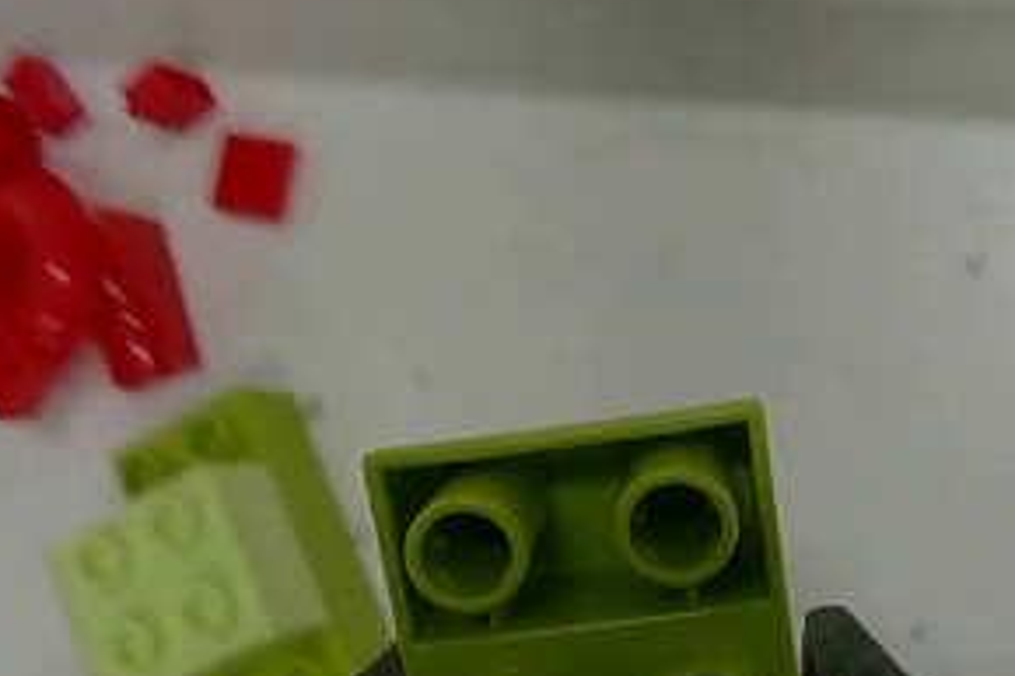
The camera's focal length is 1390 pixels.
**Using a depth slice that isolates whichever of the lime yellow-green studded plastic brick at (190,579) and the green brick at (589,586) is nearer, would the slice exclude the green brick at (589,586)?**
No.

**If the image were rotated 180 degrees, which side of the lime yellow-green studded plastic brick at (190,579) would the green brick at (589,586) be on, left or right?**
Left.

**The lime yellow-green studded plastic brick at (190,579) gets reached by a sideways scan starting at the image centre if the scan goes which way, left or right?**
Left.

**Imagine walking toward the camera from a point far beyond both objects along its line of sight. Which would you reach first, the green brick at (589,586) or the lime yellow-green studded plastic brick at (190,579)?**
The lime yellow-green studded plastic brick.

